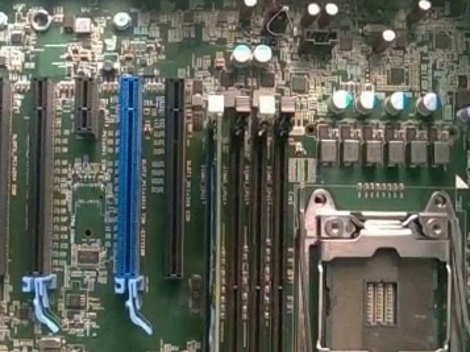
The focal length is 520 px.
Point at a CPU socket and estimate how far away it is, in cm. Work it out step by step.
Location: (377, 299)
Opposite edges: (298, 302), (458, 302)
Span in pixels = 458 − 298 = 160 px
True span ≈ 7.5 cm
Depth = focal length × true span ÷ span in pixels = 520 × 7.5 ÷ 160 = 24.4 cm
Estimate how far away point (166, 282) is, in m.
0.241
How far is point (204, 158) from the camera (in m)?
0.242
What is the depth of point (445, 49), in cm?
24.3
